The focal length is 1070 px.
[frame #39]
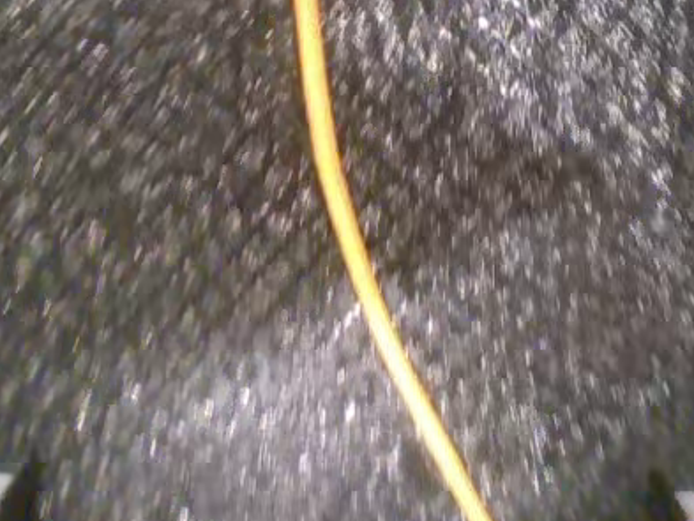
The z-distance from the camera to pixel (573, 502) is three hundred nine millimetres.
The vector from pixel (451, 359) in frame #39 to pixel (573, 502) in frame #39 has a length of fifty-five millimetres.
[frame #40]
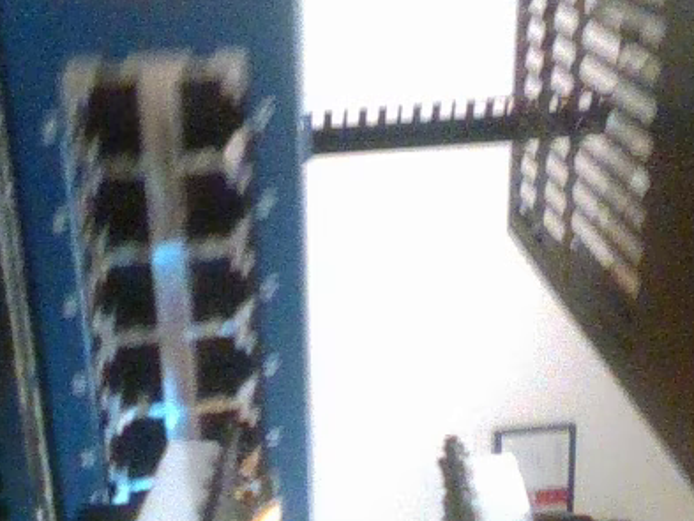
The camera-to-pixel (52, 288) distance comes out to one hundred sixty-nine millimetres.
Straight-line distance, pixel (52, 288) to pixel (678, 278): two hundred eighty-two millimetres.
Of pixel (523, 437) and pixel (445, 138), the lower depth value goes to pixel (445, 138).
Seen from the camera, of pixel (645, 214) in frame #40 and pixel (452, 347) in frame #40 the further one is pixel (452, 347) in frame #40.
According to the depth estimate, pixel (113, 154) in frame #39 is two hundred eighty-two millimetres from the camera.
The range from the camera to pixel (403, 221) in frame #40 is two thousand seven hundred forty-three millimetres.
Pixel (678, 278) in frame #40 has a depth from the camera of three hundred ninety-six millimetres.
